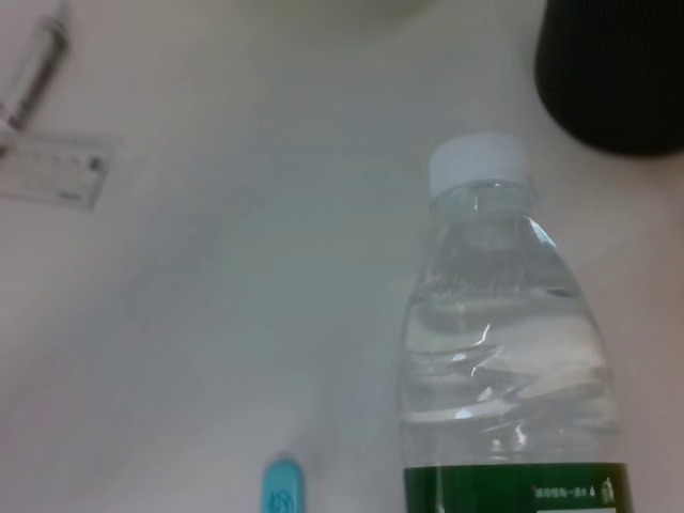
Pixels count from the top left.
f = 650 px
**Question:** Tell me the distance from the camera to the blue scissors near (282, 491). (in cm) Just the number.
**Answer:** 22.7

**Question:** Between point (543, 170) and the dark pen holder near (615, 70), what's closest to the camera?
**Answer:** dark pen holder near (615, 70)

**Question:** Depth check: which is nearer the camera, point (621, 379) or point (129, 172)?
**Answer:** point (621, 379)

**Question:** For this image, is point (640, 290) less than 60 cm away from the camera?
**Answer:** yes

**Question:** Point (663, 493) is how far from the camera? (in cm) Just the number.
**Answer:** 21.6

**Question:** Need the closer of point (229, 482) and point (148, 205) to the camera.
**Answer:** point (229, 482)

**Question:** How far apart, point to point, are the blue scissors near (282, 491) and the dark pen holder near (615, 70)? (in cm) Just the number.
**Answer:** 17.9

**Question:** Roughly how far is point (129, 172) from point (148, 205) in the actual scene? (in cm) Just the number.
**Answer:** 1.9

